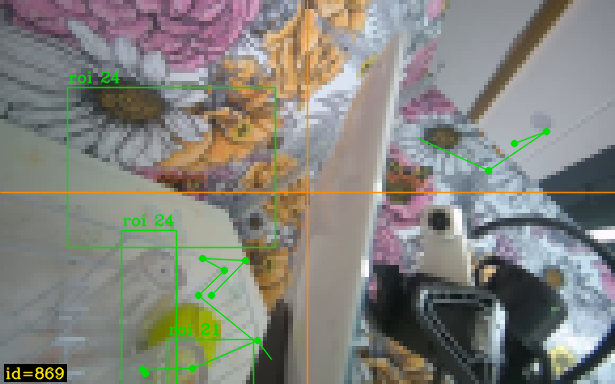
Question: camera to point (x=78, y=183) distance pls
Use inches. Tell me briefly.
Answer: In camera coordinates, point (x=78, y=183) has a depth of 14.4 inches.

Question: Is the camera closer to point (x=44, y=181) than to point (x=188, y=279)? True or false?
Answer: true

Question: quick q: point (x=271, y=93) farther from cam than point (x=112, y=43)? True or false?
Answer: true

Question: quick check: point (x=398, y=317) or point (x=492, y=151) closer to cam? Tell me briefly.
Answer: Checking point (x=398, y=317) against point (x=492, y=151), the one with less depth is point (x=398, y=317).

